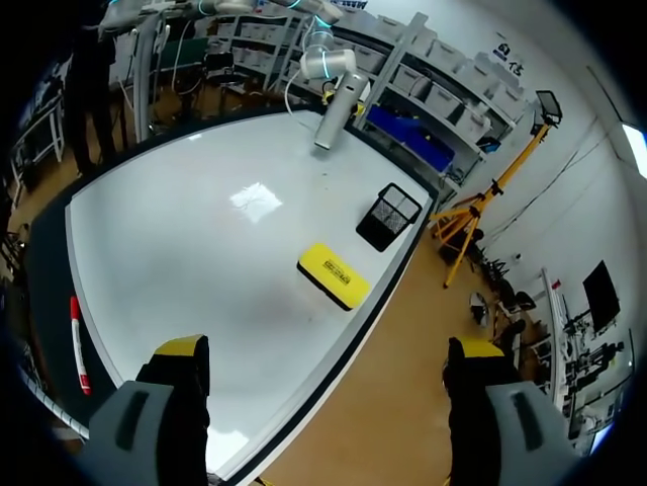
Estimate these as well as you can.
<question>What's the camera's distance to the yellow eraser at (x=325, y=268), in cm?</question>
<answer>30.8 cm</answer>
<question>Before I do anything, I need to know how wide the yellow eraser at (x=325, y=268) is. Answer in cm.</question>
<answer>5.4 cm</answer>
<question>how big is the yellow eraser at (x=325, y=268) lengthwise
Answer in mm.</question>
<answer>106 mm</answer>
